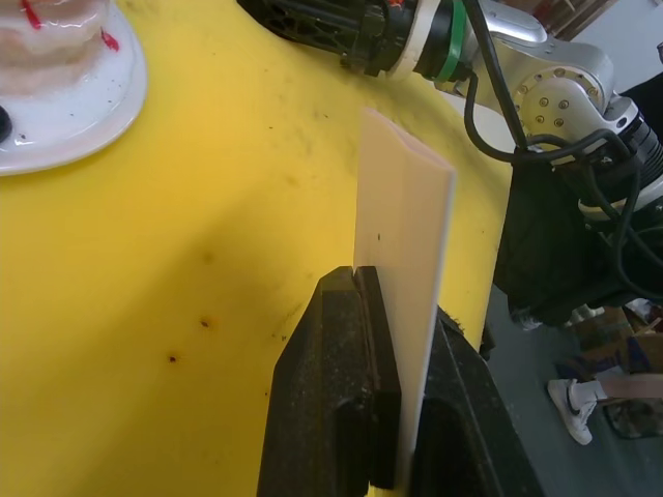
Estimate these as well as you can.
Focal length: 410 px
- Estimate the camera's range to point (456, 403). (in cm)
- Approx. 5.9cm.
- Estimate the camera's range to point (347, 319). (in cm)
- Approx. 7.0cm.
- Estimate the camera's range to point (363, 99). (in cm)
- Approx. 27.6cm.
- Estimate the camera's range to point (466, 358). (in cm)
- Approx. 6.8cm.
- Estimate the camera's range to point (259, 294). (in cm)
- Approx. 14.5cm.
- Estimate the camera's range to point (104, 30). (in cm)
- Approx. 14.2cm.
